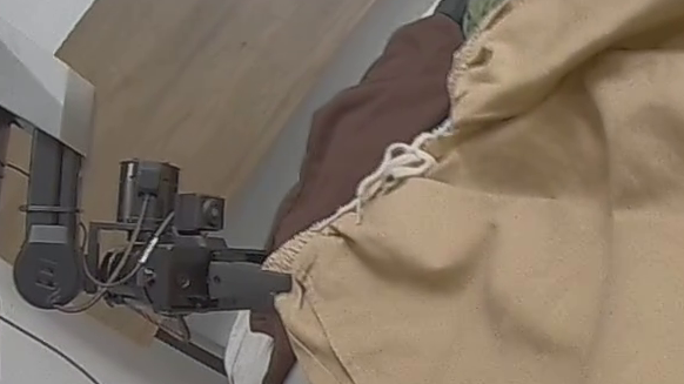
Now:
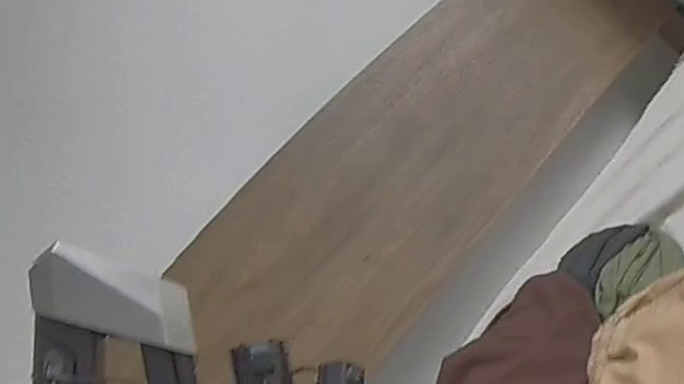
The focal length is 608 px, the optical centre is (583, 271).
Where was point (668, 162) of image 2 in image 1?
out of view
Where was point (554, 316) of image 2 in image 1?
[422, 54]
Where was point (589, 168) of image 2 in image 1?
out of view
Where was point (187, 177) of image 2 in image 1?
out of view
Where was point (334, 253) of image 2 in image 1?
[208, 42]
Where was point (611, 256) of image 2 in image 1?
out of view
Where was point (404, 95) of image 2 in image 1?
out of view
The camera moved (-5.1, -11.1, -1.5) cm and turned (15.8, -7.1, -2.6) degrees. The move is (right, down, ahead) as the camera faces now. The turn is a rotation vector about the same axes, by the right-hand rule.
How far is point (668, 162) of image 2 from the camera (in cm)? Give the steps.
Same point in image 1: out of view, so can't triangulate
Depth ≈ 90.0 cm
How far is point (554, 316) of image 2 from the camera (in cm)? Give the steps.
Same point in image 1: (422, 54)
Lens distortion: too large to triangulate
Depth ≈ 69.6 cm
